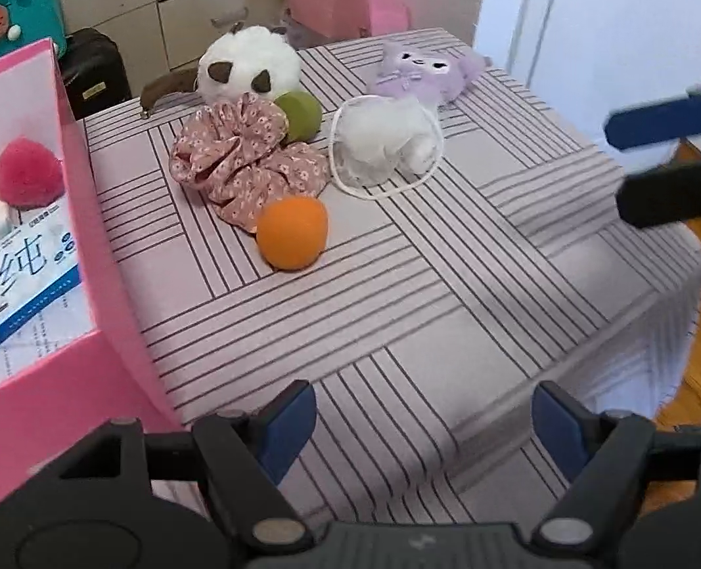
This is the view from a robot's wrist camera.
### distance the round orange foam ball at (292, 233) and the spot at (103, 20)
about 960 mm

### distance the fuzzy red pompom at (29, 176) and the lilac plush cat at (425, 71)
about 329 mm

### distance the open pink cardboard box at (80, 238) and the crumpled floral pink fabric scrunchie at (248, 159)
about 152 mm

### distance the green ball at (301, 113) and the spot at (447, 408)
about 232 mm

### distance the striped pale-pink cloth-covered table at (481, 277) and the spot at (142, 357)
about 201 mm

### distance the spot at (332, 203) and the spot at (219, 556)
about 292 mm

